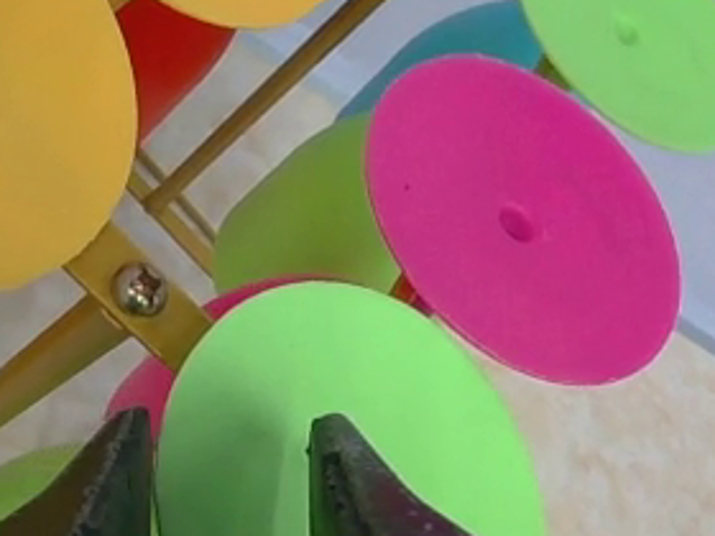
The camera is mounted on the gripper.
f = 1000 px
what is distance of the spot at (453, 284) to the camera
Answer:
0.187 m, roughly.
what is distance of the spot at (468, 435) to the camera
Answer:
0.172 m, roughly.
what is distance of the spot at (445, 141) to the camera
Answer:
0.205 m, roughly.
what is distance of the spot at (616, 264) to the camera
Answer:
0.212 m, roughly.
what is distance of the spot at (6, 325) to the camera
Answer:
0.486 m, roughly.
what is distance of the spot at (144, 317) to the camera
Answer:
0.155 m, roughly.
